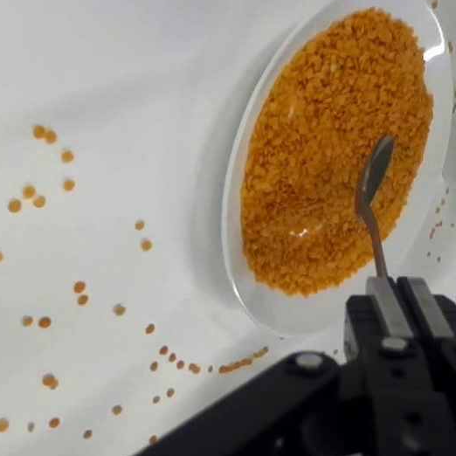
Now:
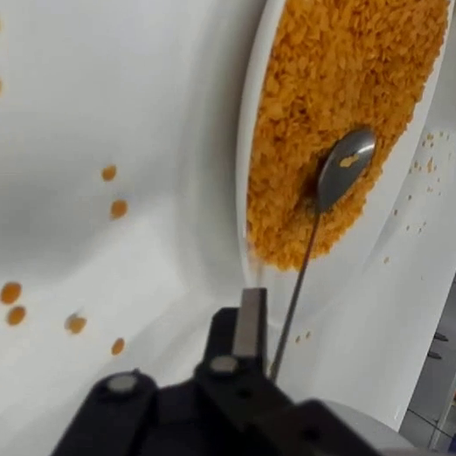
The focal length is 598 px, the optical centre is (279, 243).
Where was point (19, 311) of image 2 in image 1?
[82, 297]
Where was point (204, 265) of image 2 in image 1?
[217, 284]
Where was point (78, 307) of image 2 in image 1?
[119, 300]
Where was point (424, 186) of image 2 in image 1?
out of view
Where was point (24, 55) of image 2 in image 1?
[84, 167]
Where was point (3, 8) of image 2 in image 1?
[73, 147]
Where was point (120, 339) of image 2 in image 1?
[150, 324]
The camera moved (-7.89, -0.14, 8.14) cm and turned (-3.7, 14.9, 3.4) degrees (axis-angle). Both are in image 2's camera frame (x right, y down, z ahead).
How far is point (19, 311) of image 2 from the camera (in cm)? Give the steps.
In image 1: (82, 297)
Lens distortion: small
Without the rotation = (82, 297) rotated by (3.7, -14.9, -3.4) degrees = (-107, 281)
Parallax in x = -107 - 19 = -126 px
Pixels from centre = -107 - 279 = -386 px
Depth = (focal length * move right - pixels from centre * move ahead) / parallax = (598 * (-7.89) - (-386) * 8.14) / (-126) = (-4718.22 - (-3142.04)) / (-126) = -1576.18 / (-126) = 12.5 cm
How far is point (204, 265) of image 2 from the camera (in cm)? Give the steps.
In image 1: (217, 284)
Lens distortion: small
Without the rotation = (217, 284) rotated by (3.7, -14.9, -3.4) degrees = (54, 255)
Parallax in x = 54 - 204 = -150 px
Pixels from centre = 54 - 279 = -225 px
Depth = (focal length * move right - pixels from centre * move ahead) / parallax = (598 * (-7.89) - (-225) * 8.14) / (-150) = (-4718.22 - (-1831.5)) / (-150) = -2886.72 / (-150) = 19.2 cm
